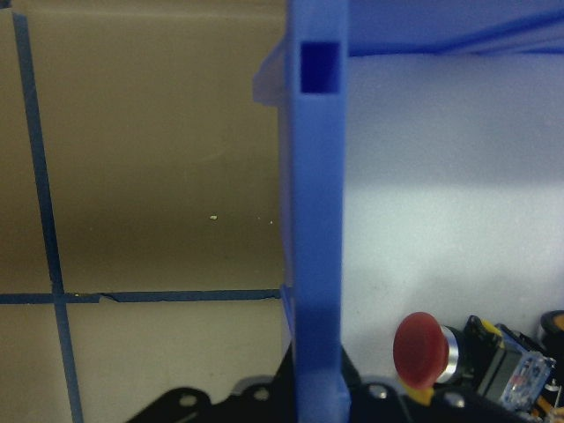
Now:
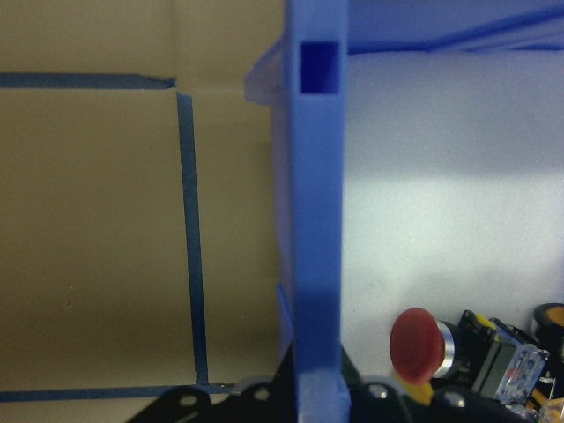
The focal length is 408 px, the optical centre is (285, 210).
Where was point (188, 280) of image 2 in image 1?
[36, 192]
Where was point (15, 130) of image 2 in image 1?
out of view
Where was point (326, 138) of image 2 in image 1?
moved
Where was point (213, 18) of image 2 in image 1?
out of view
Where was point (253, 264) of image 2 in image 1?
[96, 179]
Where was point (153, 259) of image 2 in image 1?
[3, 171]
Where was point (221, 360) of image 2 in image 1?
[75, 271]
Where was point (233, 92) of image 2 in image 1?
[64, 13]
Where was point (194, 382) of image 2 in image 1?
on the gripper
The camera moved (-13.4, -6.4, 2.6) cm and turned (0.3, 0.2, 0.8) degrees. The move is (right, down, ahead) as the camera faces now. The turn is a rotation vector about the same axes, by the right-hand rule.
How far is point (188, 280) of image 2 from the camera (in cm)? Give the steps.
Match in image 1: (36, 192)
Lens distortion: small
With the camera's turn undone = (36, 192) rotated by (-0.3, -0.2, -0.8) degrees = (34, 198)
Disparity in x = 34 - 188 = -154 px
Pixels from centre = 34 - 285 = -251 px
Depth = (focal length × move right - pixels from centre × move ahead) / disparity = (408 × (-13.4) - (-251) × 2.6) / (-154) = (-5467.2 - (-652.6)) / (-154) = -4814.6 / (-154) = 31.3 cm
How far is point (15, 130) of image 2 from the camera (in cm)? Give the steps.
Match in image 1: out of view, so can't triangulate
Estimated depth ≈ 27.3 cm
